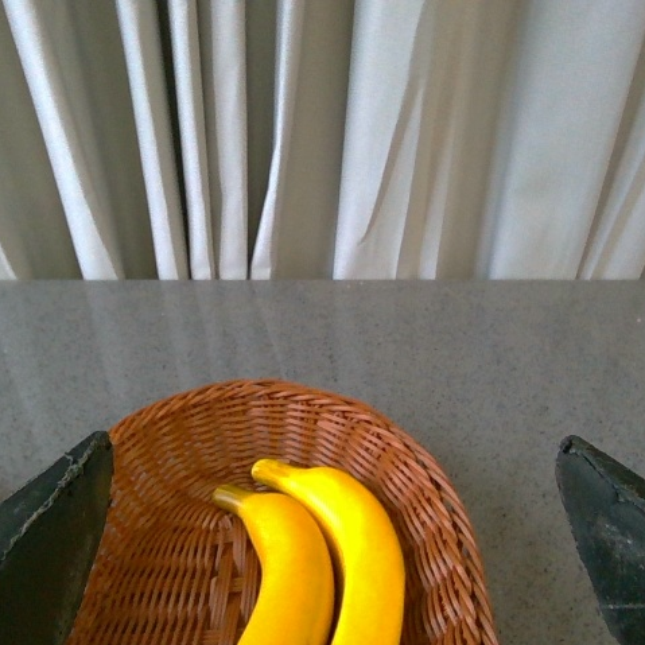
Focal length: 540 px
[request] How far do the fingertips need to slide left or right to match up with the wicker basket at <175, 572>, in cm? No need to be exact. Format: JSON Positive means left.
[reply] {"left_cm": 8}
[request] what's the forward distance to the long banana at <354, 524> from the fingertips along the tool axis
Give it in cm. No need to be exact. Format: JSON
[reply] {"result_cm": 12}
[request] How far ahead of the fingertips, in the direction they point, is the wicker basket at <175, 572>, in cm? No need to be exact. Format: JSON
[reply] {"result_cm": 13}
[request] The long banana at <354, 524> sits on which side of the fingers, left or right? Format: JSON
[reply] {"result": "right"}
